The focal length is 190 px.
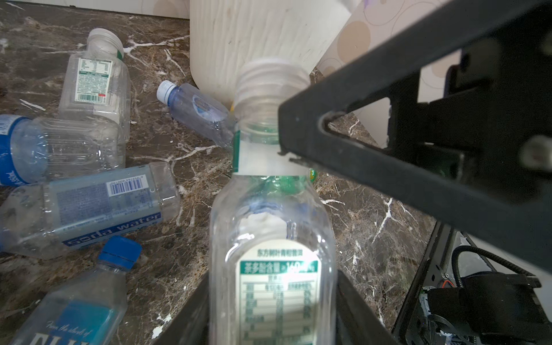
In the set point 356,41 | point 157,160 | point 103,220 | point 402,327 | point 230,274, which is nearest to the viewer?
point 230,274

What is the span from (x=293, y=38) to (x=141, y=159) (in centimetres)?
25.6

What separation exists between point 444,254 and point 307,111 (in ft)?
1.89

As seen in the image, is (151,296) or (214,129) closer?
(151,296)

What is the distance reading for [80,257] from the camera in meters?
0.20

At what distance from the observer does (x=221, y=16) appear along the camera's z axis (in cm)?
24.9

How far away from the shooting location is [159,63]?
354 millimetres

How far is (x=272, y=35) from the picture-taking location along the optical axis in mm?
249

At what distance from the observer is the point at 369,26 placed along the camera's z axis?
1.802ft

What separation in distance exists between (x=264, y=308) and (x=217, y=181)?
24.4 cm

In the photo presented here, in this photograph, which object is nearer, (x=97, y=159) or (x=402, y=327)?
(x=97, y=159)

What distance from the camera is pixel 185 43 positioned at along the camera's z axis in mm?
410

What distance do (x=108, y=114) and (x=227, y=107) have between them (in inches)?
7.09

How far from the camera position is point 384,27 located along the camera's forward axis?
20.70 inches

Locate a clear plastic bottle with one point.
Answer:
(272,239)

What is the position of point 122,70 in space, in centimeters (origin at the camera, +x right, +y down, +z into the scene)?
(-19.9, -12.5, 25.2)

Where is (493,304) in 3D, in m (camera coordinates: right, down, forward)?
(0.299, 0.168, 0.262)

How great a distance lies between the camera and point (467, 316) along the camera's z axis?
0.29m
